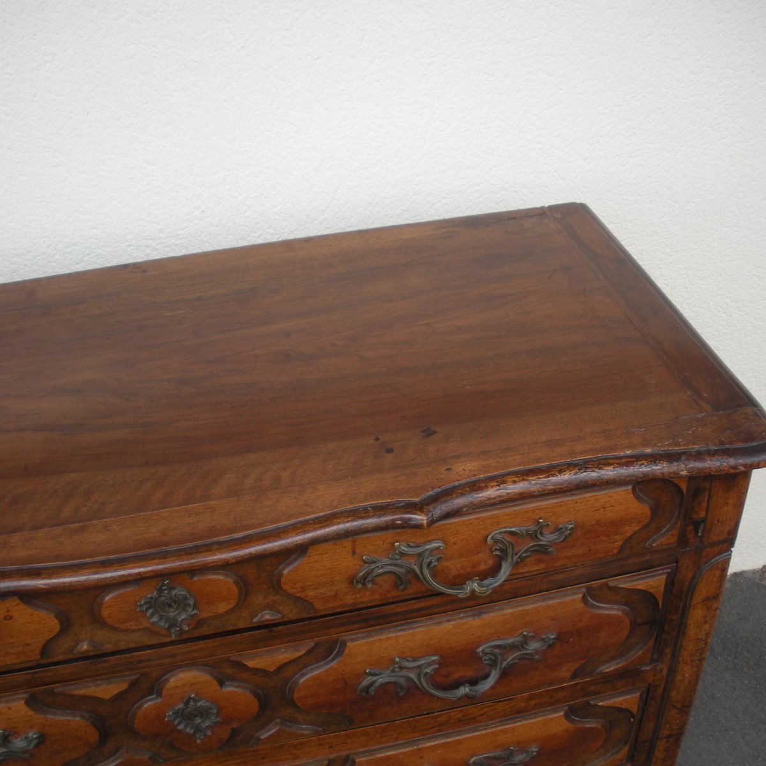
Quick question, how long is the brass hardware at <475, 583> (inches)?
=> 8in
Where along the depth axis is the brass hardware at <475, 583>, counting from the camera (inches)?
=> 42in
